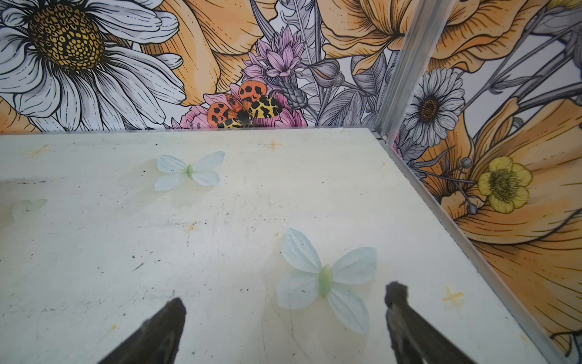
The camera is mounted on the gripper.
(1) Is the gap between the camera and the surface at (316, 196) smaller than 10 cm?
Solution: no
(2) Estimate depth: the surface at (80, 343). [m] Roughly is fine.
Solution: Looks like 0.16 m.
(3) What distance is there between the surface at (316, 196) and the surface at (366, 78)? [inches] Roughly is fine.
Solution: Around 11 in, point to point.
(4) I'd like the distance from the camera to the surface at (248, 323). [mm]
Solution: Maybe 176 mm.
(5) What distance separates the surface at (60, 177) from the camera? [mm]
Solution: Its depth is about 289 mm.
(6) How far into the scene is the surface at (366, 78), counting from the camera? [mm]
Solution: It's roughly 402 mm from the lens.
